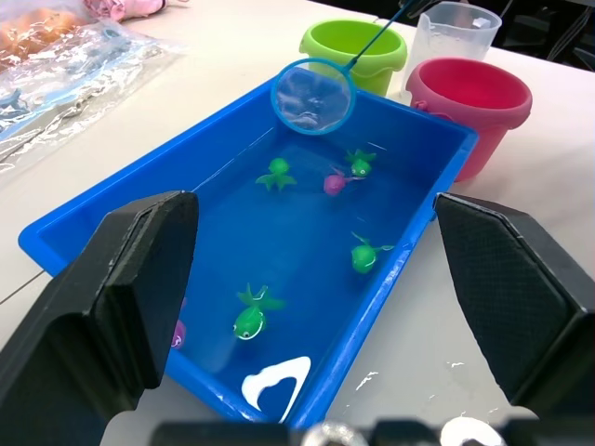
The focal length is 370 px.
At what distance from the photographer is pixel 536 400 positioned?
64 millimetres

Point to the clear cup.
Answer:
(453,22)

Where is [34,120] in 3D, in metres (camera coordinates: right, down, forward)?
(-0.289, -0.112, 0.397)

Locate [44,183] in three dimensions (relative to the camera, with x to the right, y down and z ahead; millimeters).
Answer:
(-243, -37, 347)

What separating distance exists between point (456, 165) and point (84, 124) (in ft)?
1.299

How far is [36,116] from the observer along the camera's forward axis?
1.316 feet

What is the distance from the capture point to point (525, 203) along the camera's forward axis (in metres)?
0.360

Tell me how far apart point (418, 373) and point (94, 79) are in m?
0.489

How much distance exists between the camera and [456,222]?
8.8 centimetres

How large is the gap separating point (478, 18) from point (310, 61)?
28.0 centimetres

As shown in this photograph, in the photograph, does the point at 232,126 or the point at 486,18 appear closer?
the point at 232,126

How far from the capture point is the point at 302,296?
251mm

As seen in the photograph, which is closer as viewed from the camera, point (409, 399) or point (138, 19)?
point (409, 399)

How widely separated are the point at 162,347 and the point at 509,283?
68mm

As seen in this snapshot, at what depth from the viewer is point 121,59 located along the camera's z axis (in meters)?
0.489

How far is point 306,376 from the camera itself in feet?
0.718

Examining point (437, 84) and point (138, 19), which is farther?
point (138, 19)

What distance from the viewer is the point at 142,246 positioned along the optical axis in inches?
2.50
